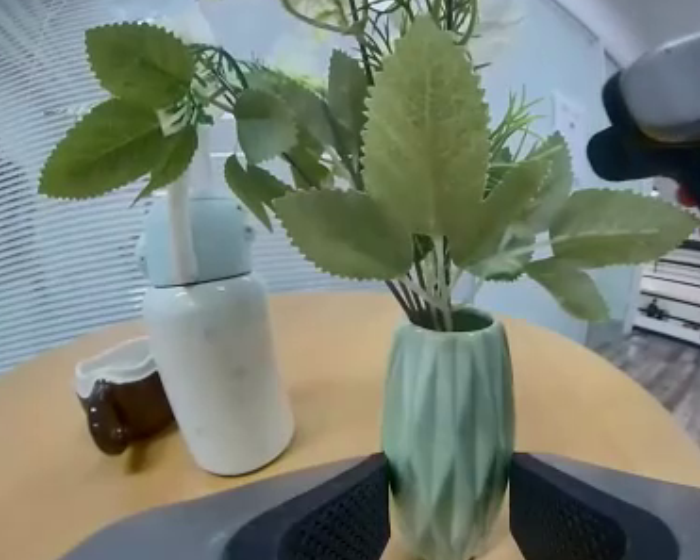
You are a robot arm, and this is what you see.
[request] How far away from the viewer does the spot at (451, 212) sit? In m, please. Answer in a sentence.
[reply] Along the camera's viewing axis, the spot at (451, 212) is 0.091 meters out.
[request] How far away from the viewer does the spot at (444, 170) sit? In m, please. Answer in a sentence.
[reply] Along the camera's viewing axis, the spot at (444, 170) is 0.078 meters out.
[request] How far away from the viewer does the spot at (368, 345) sit? In m, please. Answer in a sentence.
[reply] Along the camera's viewing axis, the spot at (368, 345) is 0.393 meters out.
[request] How far away from the viewer does the spot at (502, 70) sit? In m, please. Answer in a sentence.
[reply] Along the camera's viewing axis, the spot at (502, 70) is 1.034 meters out.
[request] How far away from the viewer does the spot at (578, 125) sit? In m, please. Answer in a sentence.
[reply] Along the camera's viewing axis, the spot at (578, 125) is 1.225 meters out.
[request] How far away from the viewer does the spot at (685, 374) sit? In m, please. Answer in a sentence.
[reply] Along the camera's viewing axis, the spot at (685, 374) is 0.975 meters out.
